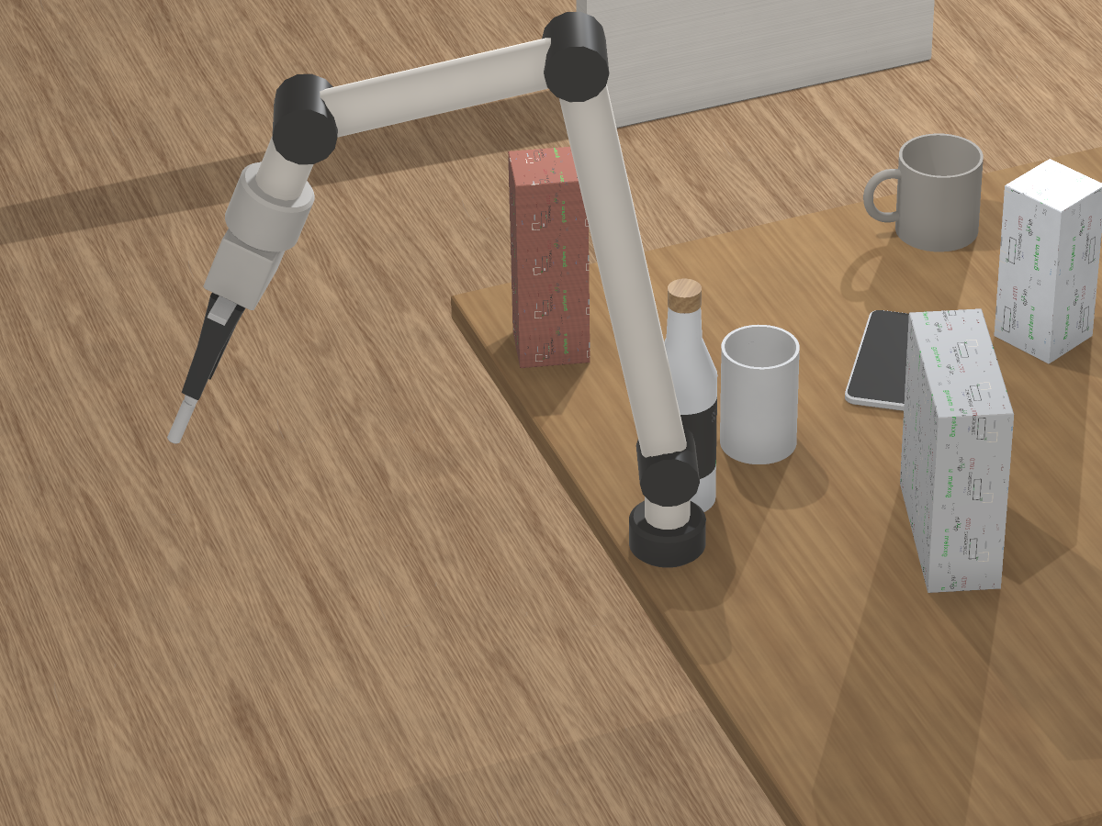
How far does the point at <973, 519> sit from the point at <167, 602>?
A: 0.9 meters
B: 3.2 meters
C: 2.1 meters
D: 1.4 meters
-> D: 1.4 meters
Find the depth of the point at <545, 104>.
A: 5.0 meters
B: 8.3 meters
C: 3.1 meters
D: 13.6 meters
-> A: 5.0 meters
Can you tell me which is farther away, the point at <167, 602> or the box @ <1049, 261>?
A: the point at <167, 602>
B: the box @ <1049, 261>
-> A: the point at <167, 602>
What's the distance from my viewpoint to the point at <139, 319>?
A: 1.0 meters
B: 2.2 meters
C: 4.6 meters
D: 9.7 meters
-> C: 4.6 meters
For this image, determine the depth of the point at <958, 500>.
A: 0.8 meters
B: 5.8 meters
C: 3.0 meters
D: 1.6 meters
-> C: 3.0 meters
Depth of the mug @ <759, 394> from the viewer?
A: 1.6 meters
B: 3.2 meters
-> B: 3.2 meters
